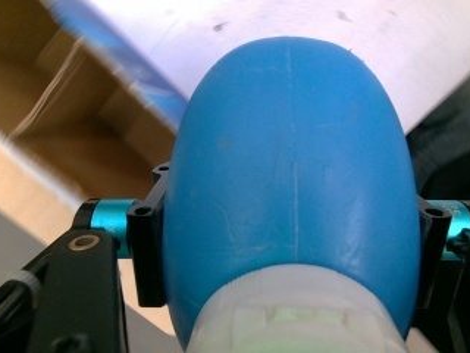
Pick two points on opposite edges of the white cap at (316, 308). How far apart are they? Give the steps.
Physical size ~ 3.4 cm
Opposite edges: (203, 308), (385, 308)
Apparent size = 385 - 203 = 182 px
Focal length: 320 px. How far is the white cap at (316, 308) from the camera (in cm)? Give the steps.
Distance = focal length * physical size / apparent size = 320 * 3.4 / 182 = 6.0 cm
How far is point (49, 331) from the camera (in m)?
0.051
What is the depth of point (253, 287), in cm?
6.1
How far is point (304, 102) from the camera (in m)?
0.079
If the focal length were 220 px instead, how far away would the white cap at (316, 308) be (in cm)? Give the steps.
Distance = focal length * physical size / apparent size = 220 * 3.4 / 182 = 4.1 cm
